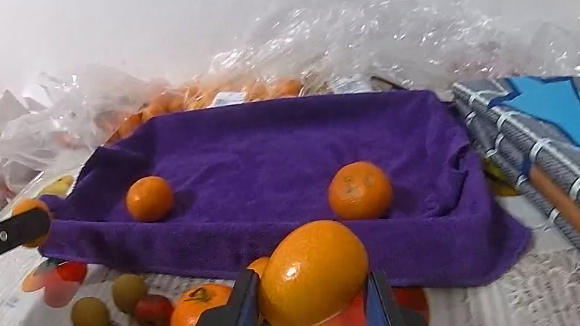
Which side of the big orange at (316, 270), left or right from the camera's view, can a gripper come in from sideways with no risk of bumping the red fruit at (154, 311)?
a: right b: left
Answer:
a: right
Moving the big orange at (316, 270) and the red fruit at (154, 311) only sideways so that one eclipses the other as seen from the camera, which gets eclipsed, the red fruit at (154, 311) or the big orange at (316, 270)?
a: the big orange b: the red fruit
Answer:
b: the red fruit
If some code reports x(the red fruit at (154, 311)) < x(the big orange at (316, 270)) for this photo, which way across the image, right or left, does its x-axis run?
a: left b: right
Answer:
b: right
